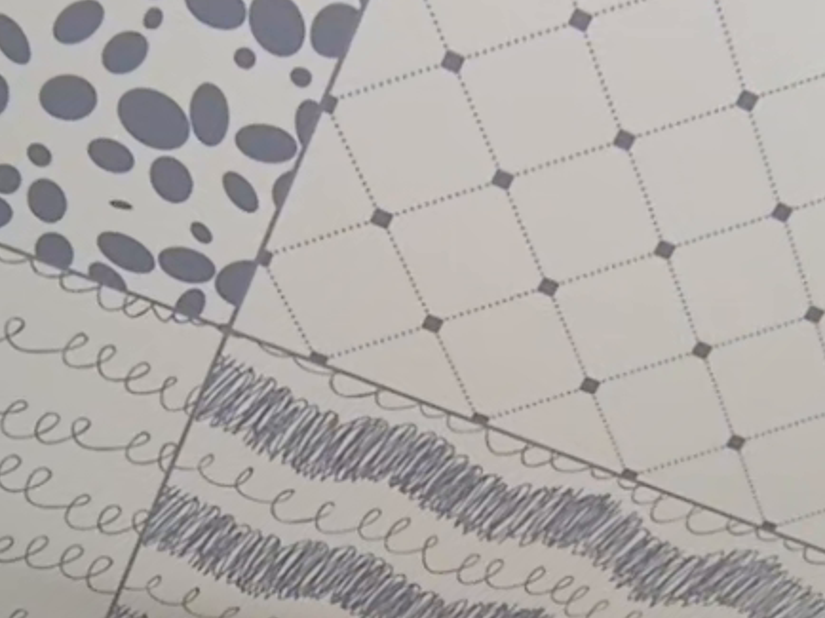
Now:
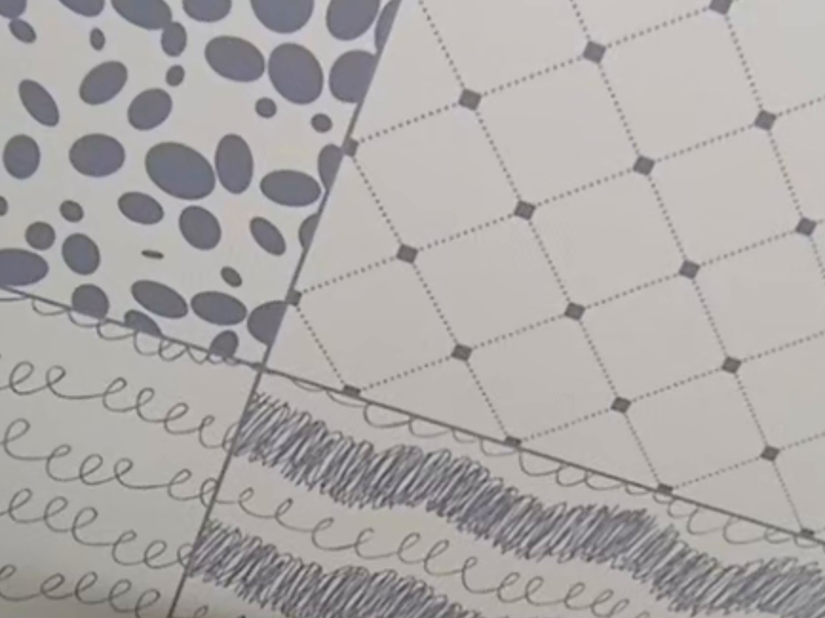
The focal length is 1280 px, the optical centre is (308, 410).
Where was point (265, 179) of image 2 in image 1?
[240, 132]
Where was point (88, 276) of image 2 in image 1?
[53, 224]
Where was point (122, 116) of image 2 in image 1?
[96, 58]
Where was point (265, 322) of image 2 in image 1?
[233, 282]
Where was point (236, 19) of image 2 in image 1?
out of view
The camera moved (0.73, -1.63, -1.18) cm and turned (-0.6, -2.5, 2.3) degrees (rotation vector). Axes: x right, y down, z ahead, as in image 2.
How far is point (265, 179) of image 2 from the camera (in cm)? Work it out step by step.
Same point in image 1: (240, 132)
Lens distortion: small, but non-square pixels can throw off triangulation
Estimated depth ≈ 44.2 cm
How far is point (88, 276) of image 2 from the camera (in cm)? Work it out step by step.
Same point in image 1: (53, 224)
Lens distortion: small, but non-square pixels can throw off triangulation
Estimated depth ≈ 45.2 cm
